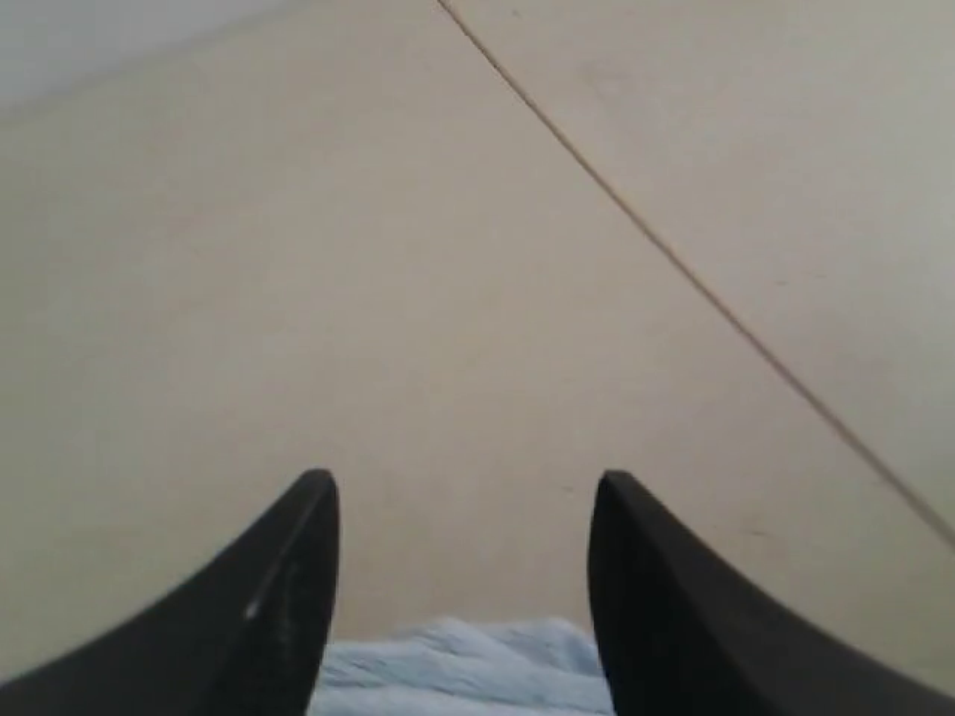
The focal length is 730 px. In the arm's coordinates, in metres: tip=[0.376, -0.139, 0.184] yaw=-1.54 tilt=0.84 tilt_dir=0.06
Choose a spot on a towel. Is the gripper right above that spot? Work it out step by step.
Towel: pixel (449, 667)
Going straight down, the gripper lands at: (476, 637)
Error right in the image: about -0.010 m
Error up in the image: about -0.011 m
Image right, in the arm's axes = (cos(yaw), sin(yaw)) = (cos(-1.54), sin(-1.54)) = (0.031, -1.000)
Image up, in the arm's axes = (-sin(yaw), cos(yaw)) = (1.000, 0.031)
Move = error right * image right + error up * image up = -0.010 * (0.031, -1.000) + (-0.011) * (1.000, 0.031) = (-0.011, 0.010) m
New position = tip + move = (0.376, -0.139) + (-0.011, 0.010) = (0.365, -0.129) m
Distance to move = sqrt((-0.011)^2 + 0.010^2) = 0.015 m
Lined up (within 0.02 m)? 0.015 < 0.02, so yes
